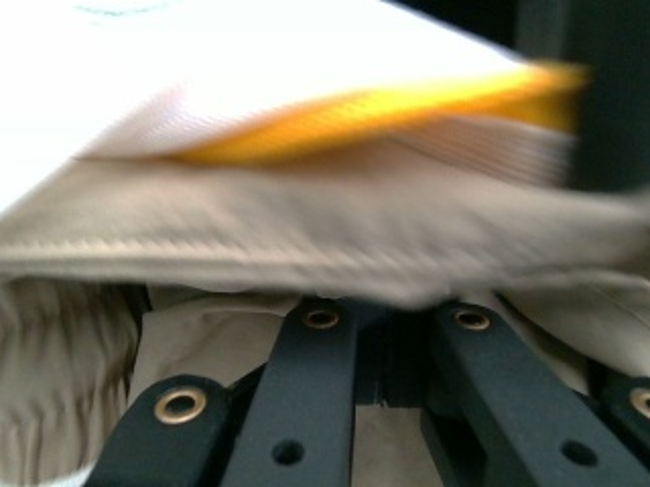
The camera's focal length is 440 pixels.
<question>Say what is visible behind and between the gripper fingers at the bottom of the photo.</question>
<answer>Beige fabric</answer>
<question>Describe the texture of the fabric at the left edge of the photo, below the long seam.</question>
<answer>It is gathered into close, uneven vertical puckers.</answer>
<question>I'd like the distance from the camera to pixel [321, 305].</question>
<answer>Seen from the camera, pixel [321, 305] lies at a depth of 8.3 cm.</answer>
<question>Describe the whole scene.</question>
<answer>Dark gripper fingers with brass-coloured rings reach in from the bottom of the view, over beige fabric. A fold of similar fabric with a stitched seam stretches across the middle, and above it are a blurry yellow-orange strip and a bright white area. The upper right corner is dark.</answer>
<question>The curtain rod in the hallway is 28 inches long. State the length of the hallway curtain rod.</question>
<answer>The hallway curtain rod is 28 inches long.</answer>
